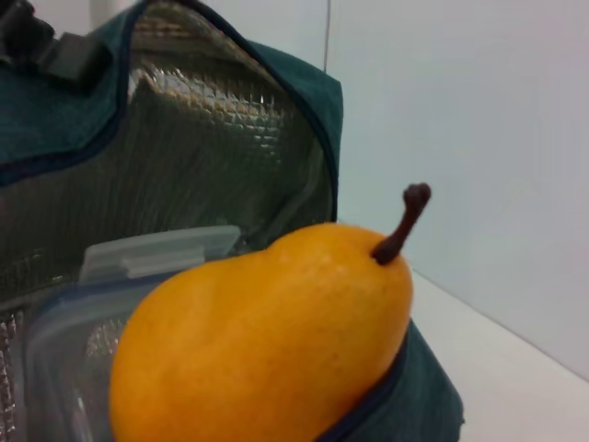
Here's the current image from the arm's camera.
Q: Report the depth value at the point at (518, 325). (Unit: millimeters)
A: 438mm
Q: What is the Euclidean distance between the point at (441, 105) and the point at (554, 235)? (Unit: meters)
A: 0.128m
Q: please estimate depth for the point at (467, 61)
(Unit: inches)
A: 15.8in
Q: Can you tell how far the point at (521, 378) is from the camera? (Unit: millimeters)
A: 409mm
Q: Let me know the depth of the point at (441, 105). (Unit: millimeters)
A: 432mm
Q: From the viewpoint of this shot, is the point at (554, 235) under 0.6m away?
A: yes
